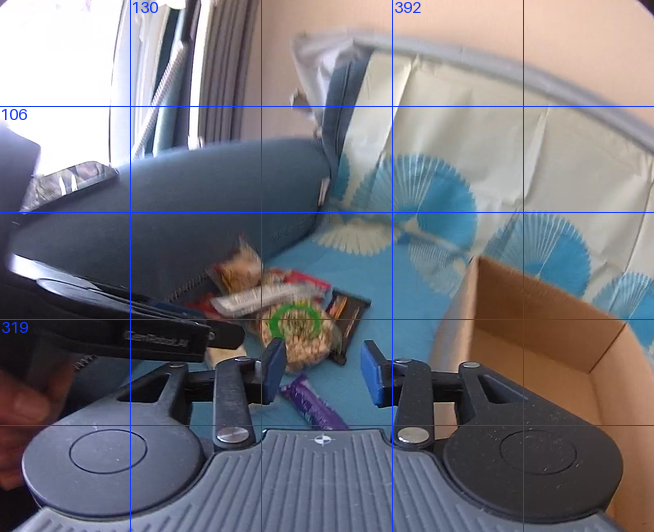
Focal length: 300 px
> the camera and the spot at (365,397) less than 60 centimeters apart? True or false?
true
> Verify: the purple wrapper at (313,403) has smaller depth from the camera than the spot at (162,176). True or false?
true
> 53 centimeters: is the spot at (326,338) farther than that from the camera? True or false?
false
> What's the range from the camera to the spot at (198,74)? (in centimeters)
62.1 centimeters
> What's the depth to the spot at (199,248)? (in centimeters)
35.4 centimeters
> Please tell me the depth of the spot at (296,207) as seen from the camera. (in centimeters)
55.5 centimeters
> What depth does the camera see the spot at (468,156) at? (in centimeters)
54.8 centimeters
